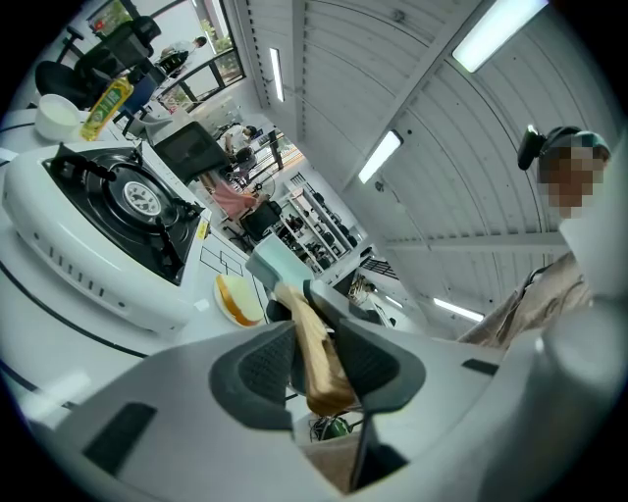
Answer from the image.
Of point (375, 273) and point (357, 198), the more remote from the camera is point (375, 273).
Of point (413, 284) and point (422, 193), the one with the larger depth is point (413, 284).
Given point (407, 320) and point (231, 233), the farther one from the lens is point (407, 320).
The z-distance from the camera to point (400, 311) is 4.24 metres.
The segment joining point (357, 198) and point (231, 233) has a length of 3.06 metres.
